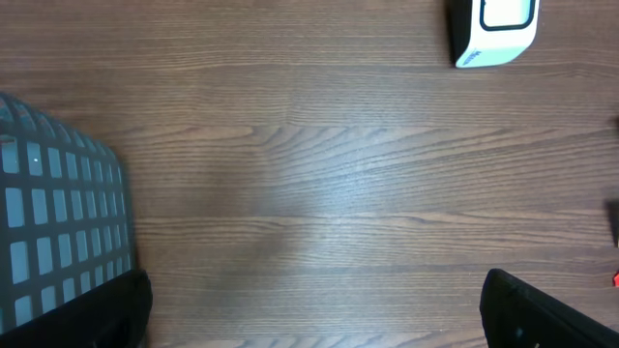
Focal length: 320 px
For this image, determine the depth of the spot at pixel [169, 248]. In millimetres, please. The camera is 412 mm from the spot at pixel [169, 248].
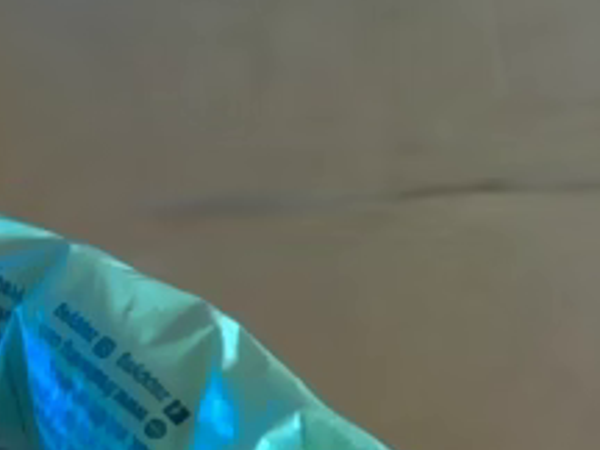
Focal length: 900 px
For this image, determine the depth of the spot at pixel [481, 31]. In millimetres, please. The camera is 217 mm from the spot at pixel [481, 31].
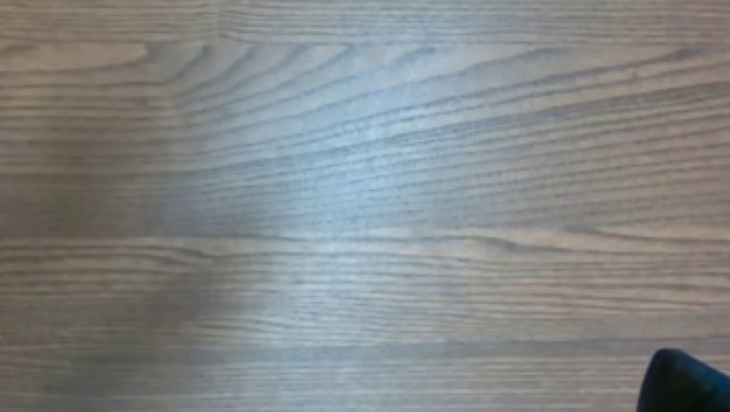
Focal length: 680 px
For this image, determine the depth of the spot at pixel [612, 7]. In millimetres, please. The camera is 472 mm from the spot at pixel [612, 7].
